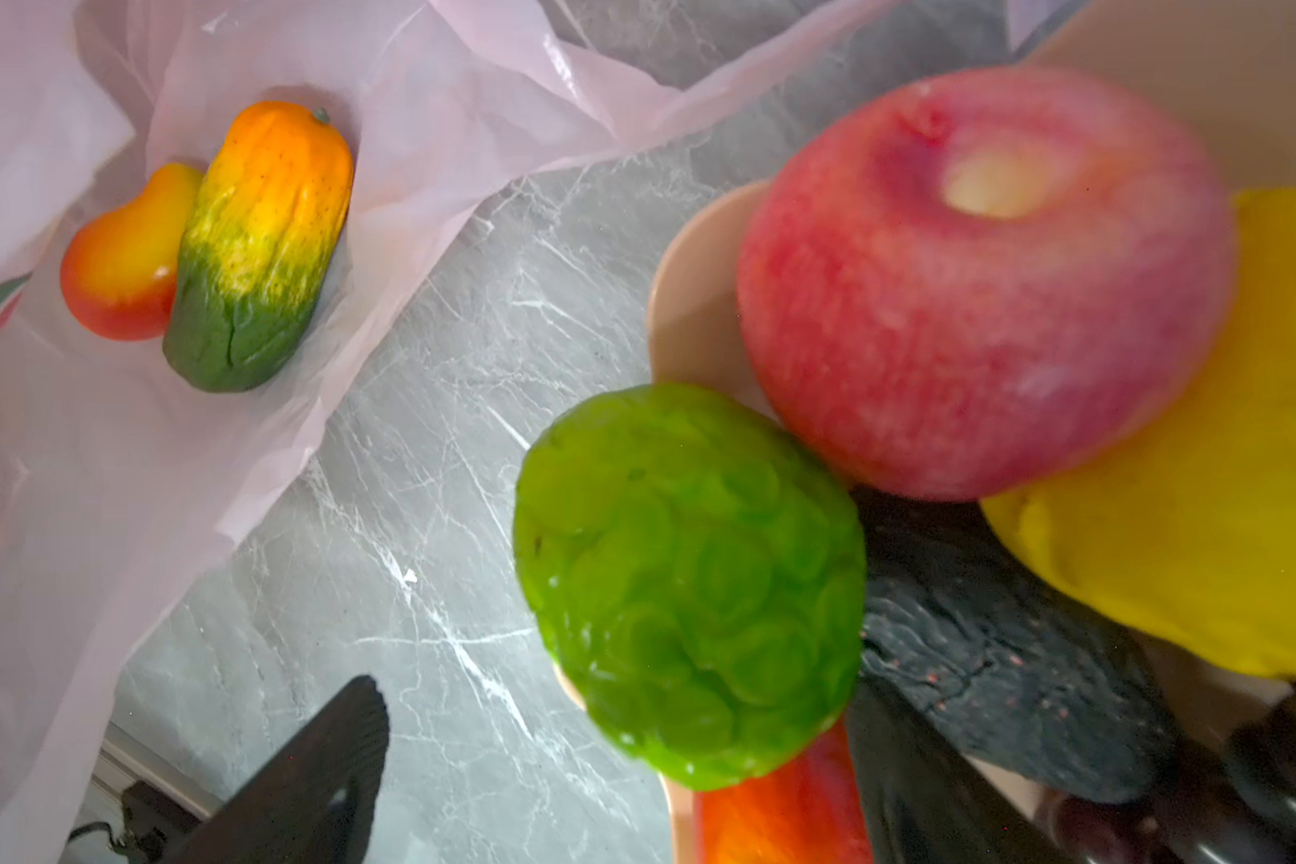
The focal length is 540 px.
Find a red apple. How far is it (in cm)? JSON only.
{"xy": [986, 265], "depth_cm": 6.4}
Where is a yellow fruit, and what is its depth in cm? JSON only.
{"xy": [1232, 533], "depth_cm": 7.5}
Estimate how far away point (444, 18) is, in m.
0.202
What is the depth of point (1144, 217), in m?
0.063
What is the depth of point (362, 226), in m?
0.231
